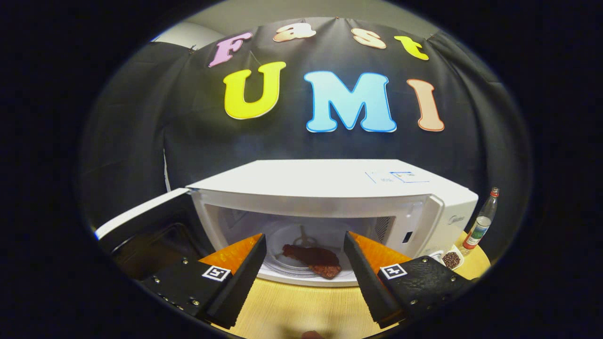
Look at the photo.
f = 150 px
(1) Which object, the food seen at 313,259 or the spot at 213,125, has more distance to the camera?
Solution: It's the spot at 213,125.
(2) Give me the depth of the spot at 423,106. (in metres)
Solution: It's 0.443 metres away.
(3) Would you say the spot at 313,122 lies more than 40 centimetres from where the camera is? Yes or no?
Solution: yes
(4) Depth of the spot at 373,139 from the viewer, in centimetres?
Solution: 52.6 centimetres, roughly.
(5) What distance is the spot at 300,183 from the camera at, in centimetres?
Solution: The depth is 16.9 centimetres.
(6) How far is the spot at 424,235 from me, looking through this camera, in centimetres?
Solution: Roughly 11.7 centimetres from the viewpoint.
